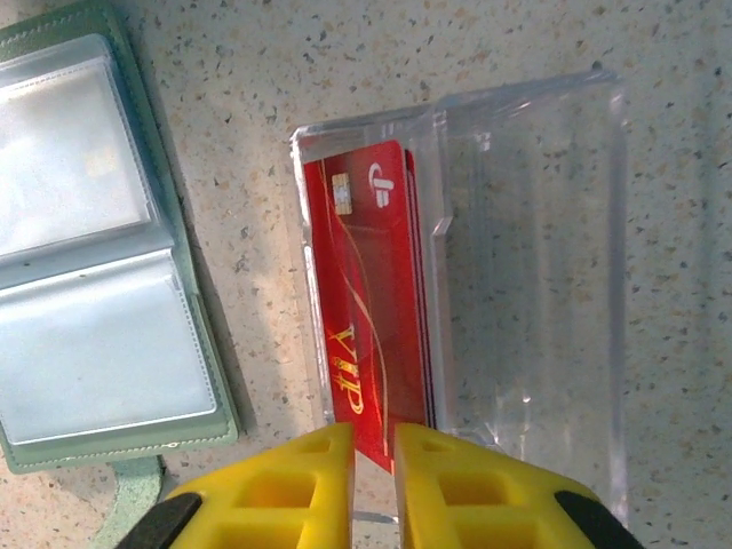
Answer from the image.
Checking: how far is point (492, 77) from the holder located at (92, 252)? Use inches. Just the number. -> 5.8
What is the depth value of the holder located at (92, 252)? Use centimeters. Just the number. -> 15.7
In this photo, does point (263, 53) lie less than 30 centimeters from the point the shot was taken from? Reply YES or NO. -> YES
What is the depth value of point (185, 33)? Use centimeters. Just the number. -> 14.8
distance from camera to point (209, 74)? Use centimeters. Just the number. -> 14.9
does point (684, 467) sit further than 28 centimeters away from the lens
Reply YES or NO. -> NO
